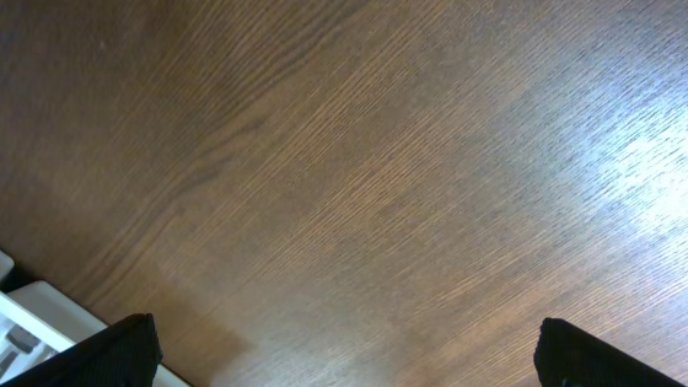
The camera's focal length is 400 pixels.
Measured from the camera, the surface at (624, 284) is eleven inches away.
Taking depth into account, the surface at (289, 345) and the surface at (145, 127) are eight inches apart.
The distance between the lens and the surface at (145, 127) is eleven inches.
